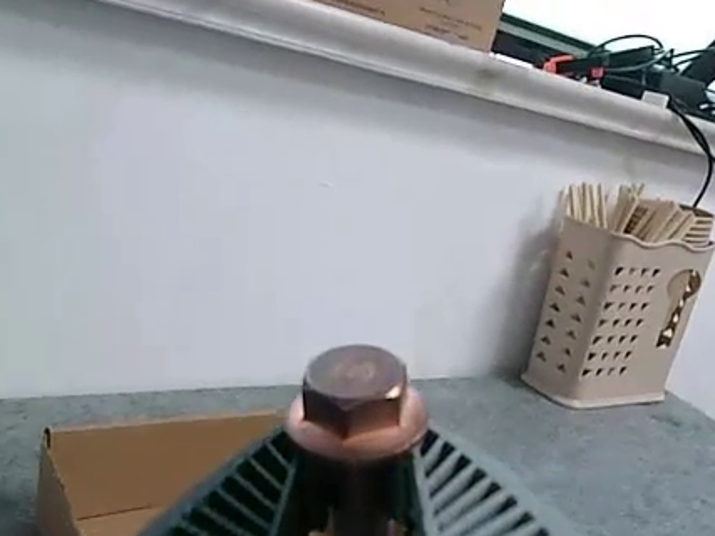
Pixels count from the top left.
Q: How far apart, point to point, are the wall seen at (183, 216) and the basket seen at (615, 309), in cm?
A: 37.8 centimeters
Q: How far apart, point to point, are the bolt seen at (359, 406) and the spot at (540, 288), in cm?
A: 60.7 centimeters
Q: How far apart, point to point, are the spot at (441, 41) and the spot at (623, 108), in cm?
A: 21.5 centimeters
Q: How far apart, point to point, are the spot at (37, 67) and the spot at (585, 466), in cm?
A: 47.1 centimeters
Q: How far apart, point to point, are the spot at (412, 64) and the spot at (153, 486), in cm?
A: 30.7 centimeters
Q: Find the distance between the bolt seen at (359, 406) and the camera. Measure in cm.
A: 10.9 centimeters
